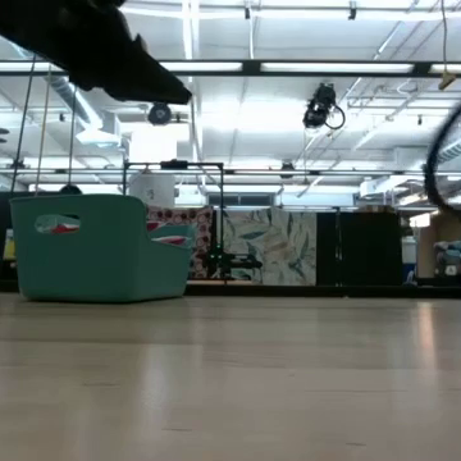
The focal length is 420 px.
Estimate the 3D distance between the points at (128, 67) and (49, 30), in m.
0.073
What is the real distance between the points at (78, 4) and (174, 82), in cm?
9.3
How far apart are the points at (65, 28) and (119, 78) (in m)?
0.050
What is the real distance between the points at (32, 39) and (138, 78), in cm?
8.4
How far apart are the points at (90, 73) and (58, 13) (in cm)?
5.7
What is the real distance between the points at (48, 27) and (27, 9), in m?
0.017
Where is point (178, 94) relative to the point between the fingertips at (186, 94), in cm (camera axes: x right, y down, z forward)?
-0.5, 0.5, -1.7
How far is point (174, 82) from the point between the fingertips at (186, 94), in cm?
2.1
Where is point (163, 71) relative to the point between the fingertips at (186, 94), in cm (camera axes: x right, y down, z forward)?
-1.7, -1.1, -2.3
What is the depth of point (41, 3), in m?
0.259
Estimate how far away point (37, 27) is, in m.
0.261
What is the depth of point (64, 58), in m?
0.331
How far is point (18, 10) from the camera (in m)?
0.327
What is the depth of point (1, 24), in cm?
33.9
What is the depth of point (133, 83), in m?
0.323
